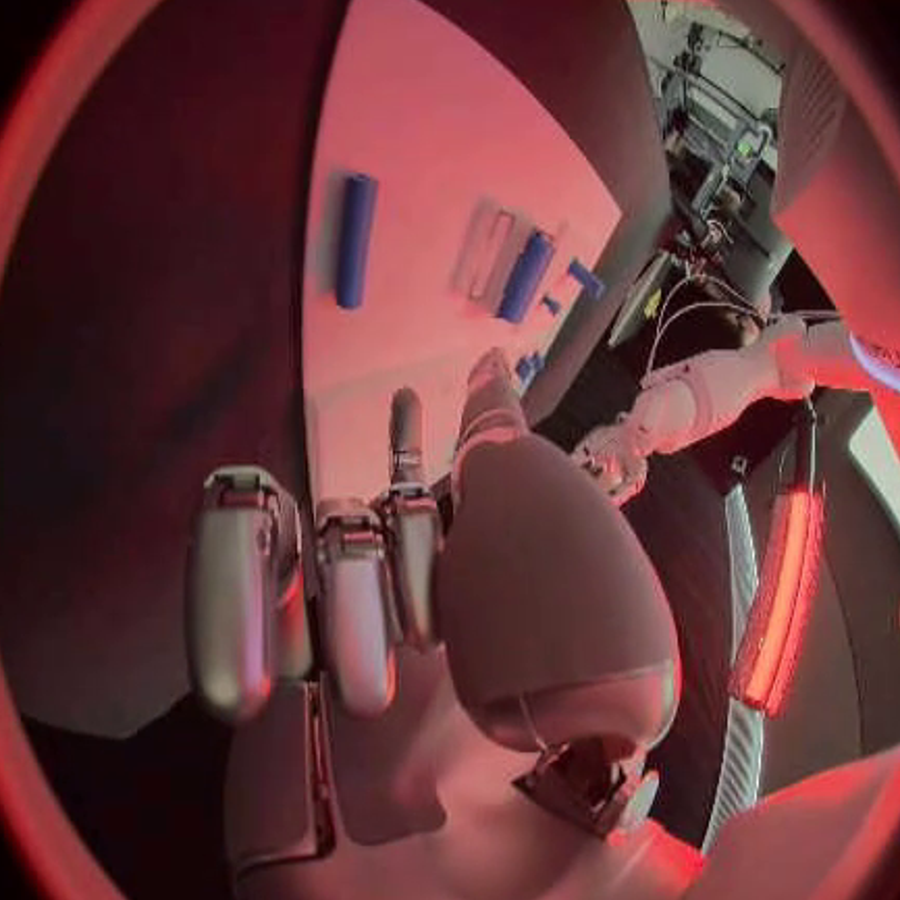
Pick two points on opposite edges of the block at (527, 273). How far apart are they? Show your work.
Real span ≈ 6.4 cm
Edge pixels: (506, 321), (545, 233)
Apparent span = sqrt((545 - 506)^2 + (321 - 233)^2) = 96 px
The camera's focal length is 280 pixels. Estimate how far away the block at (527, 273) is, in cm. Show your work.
Depth = focal length * real span / apparent span = 280 * 6.4 / 96 = 18.7 cm
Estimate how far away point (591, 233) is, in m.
0.267
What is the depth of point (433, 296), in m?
0.177
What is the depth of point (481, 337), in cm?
25.4
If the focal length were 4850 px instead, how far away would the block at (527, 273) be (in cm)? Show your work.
Depth = focal length * real span / apparent span = 4850 * 6.4 / 96 = 323.3 cm
